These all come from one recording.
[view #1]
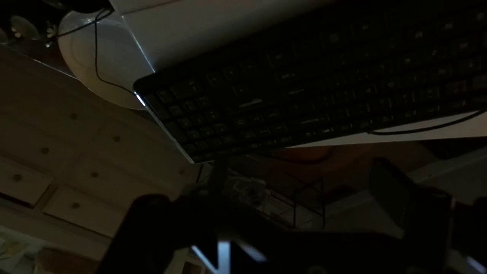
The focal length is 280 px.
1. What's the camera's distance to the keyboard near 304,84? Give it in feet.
0.9
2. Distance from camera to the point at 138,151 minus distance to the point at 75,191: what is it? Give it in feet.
0.9
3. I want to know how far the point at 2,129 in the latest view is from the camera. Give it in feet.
4.1
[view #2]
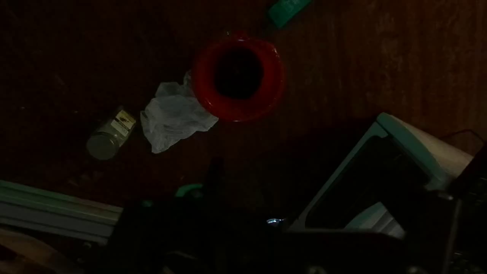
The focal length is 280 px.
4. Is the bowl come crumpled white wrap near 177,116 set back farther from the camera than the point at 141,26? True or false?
true
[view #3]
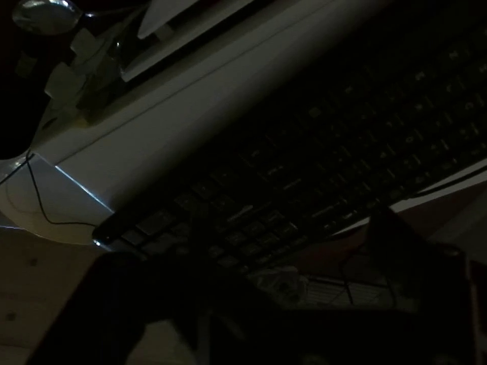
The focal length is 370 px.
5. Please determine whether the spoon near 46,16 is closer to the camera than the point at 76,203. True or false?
true
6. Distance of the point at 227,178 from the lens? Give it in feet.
0.9
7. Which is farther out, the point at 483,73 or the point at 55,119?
point at 55,119
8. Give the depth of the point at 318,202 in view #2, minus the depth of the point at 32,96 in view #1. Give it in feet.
-2.6
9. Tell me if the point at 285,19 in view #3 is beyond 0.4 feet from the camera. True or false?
true
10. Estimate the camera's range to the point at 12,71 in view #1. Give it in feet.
4.5
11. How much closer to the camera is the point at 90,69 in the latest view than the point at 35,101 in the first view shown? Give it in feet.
3.5
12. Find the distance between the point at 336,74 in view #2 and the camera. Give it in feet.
1.6
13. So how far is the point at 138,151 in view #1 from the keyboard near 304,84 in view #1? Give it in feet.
5.0
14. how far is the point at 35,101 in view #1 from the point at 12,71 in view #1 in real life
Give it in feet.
0.6
